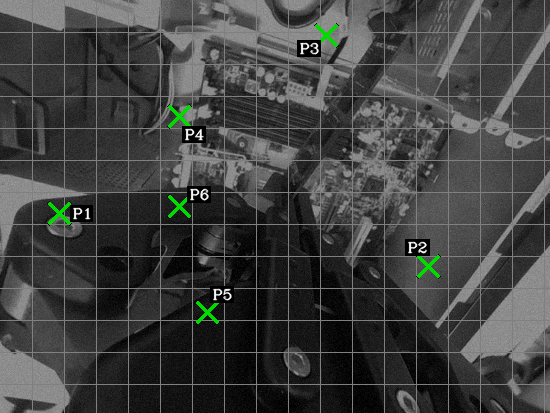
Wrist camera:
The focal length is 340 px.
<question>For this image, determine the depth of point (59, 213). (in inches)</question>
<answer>3</answer>
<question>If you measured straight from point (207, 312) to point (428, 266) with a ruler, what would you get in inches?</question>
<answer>12</answer>
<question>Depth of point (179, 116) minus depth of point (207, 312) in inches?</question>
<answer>10</answer>
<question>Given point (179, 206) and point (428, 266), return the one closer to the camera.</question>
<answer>point (179, 206)</answer>
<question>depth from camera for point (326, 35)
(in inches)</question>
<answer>12</answer>
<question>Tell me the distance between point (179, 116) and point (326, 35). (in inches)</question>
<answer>6</answer>
